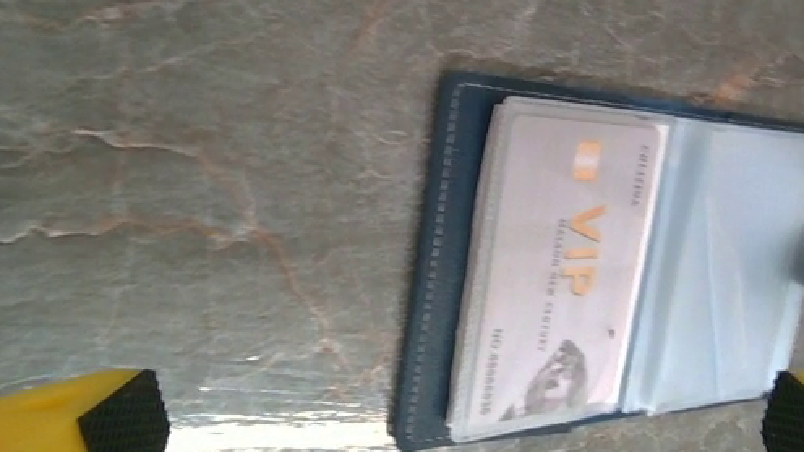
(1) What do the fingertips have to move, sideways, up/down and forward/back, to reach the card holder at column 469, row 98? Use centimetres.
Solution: Right: 0.1 cm, up: 1.6 cm, forward: 8.5 cm
